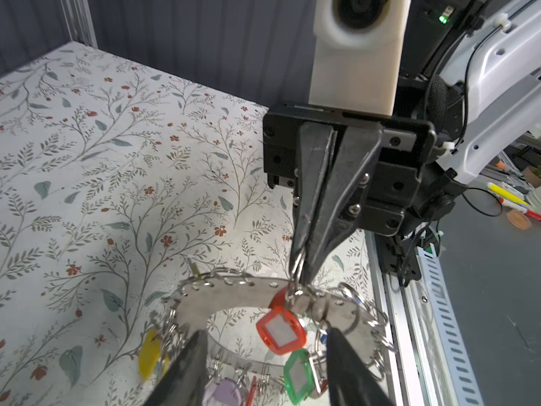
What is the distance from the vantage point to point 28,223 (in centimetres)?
30.4

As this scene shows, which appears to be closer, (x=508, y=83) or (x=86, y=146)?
(x=508, y=83)

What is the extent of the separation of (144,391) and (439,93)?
37.5cm

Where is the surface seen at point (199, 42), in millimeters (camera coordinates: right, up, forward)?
(-172, 362, 593)

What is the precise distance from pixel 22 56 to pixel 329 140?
693mm

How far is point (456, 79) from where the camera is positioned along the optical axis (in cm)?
23.5

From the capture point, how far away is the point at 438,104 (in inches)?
8.64

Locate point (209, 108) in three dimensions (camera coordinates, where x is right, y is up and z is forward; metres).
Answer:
(-0.137, 0.197, 0.552)

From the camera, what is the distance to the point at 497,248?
52.7cm

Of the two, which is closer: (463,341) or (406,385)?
(406,385)

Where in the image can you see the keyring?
(229,292)

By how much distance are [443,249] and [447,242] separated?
25 mm

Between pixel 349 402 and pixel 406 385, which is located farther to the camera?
pixel 406 385

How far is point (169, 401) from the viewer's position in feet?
0.205

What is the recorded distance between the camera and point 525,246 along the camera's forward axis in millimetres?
559

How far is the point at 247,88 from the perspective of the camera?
2.134ft

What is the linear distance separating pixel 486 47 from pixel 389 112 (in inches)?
6.64

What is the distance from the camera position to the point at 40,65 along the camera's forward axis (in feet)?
1.591
